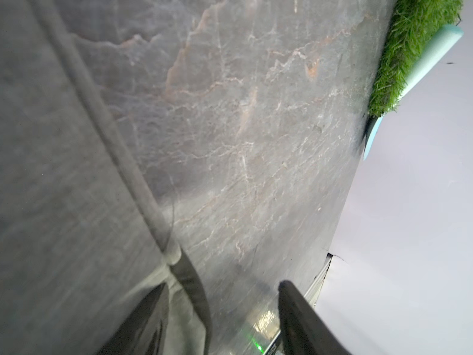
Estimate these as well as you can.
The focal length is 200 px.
Q: lateral offset of the turf from the end effector's fingertips. [cm]
Roughly 23.2 centimeters to the right for the turf.
How far ahead of your fingertips is the turf, counting only the way the gripper faces? [cm]
Something like 22.4 centimeters.
Based on the hand-eye camera, up or down to aim at the turf?
Nudge it up.
